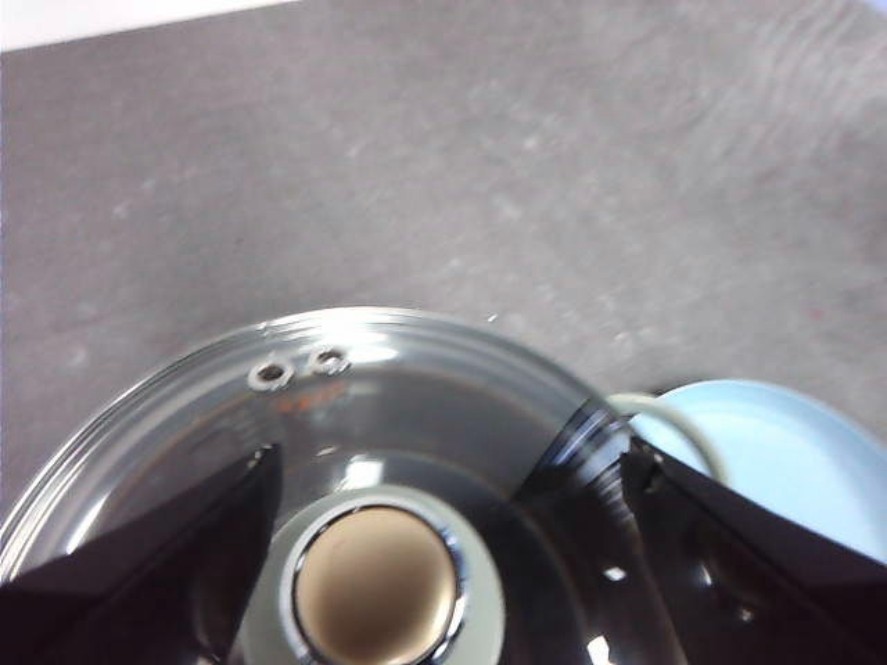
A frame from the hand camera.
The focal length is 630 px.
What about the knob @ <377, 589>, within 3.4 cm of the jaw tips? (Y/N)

N

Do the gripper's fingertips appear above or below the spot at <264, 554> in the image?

above

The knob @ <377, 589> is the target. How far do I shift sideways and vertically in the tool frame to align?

left: 2.0 cm; down: 4.3 cm

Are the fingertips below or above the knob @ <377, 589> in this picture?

above

